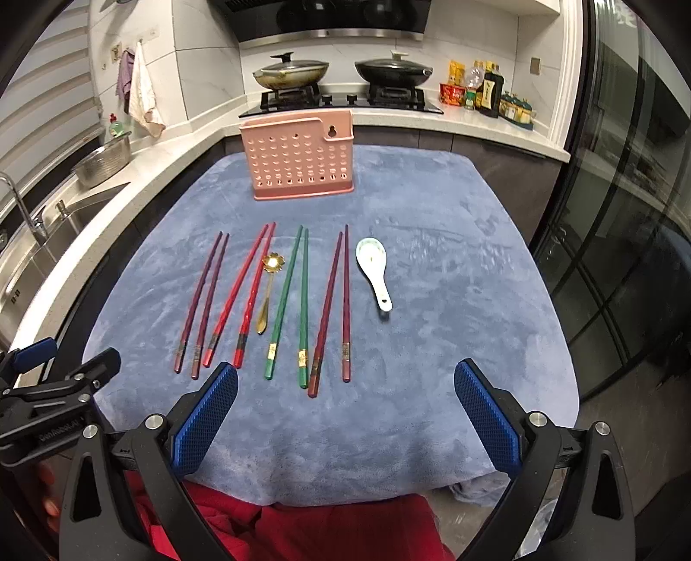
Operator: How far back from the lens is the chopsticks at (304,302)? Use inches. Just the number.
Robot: 11.9
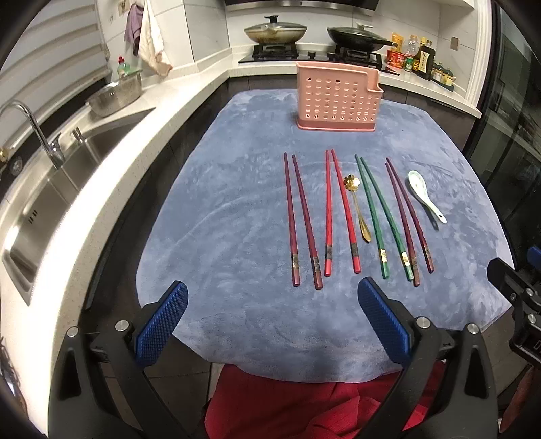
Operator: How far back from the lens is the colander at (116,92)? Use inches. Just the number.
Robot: 19.1
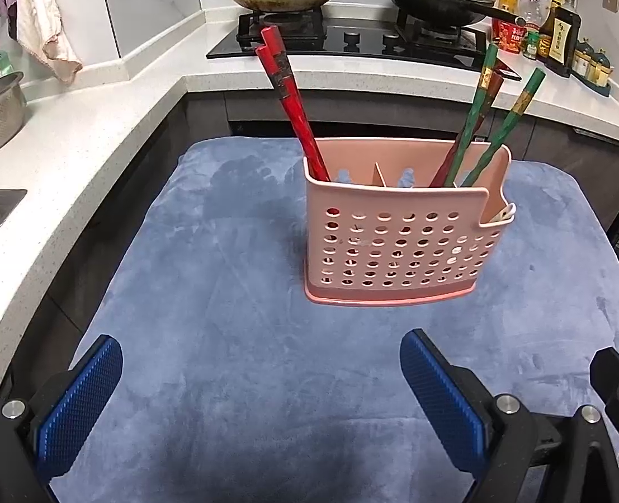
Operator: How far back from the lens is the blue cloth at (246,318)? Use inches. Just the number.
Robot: 12.7
